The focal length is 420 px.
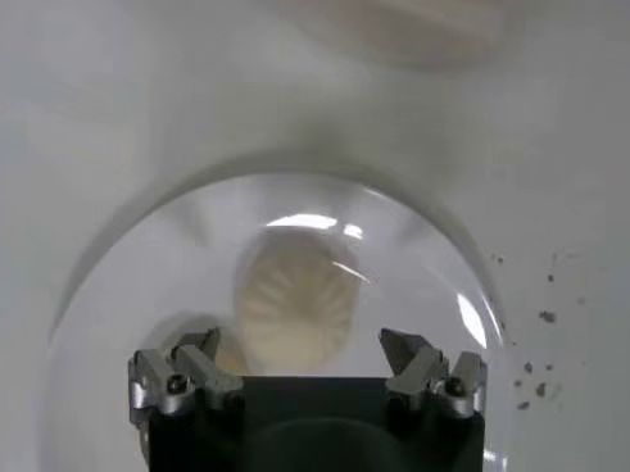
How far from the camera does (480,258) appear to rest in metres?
0.328

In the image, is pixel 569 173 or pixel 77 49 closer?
pixel 77 49

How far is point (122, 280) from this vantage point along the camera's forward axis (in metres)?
0.263

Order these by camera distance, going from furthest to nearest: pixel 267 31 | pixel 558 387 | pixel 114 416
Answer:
pixel 558 387, pixel 267 31, pixel 114 416

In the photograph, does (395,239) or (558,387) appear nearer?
(395,239)

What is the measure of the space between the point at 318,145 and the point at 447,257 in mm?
119

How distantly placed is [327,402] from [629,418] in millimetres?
320

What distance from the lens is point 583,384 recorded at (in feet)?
1.123

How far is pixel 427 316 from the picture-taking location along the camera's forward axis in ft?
1.008

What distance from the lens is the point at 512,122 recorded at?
333 mm

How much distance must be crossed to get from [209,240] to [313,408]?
157 mm

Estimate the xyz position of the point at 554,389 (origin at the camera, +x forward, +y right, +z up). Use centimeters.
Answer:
(33.8, 18.5, -11.9)

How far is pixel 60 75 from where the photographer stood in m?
0.276

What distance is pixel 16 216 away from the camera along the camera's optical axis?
26.9cm

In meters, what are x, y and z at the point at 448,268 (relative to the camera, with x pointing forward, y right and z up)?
(0.296, 0.091, -0.022)

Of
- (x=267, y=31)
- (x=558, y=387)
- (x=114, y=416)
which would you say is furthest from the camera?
(x=558, y=387)

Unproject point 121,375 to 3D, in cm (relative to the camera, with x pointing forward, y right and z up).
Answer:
(27.1, -13.0, -9.3)

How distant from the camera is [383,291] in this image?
303mm

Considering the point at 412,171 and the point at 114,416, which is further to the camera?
the point at 412,171

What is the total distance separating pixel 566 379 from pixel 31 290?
40.1 centimetres

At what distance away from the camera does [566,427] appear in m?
0.340

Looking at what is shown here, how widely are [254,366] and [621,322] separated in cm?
28.8

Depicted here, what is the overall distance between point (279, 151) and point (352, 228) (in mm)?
76
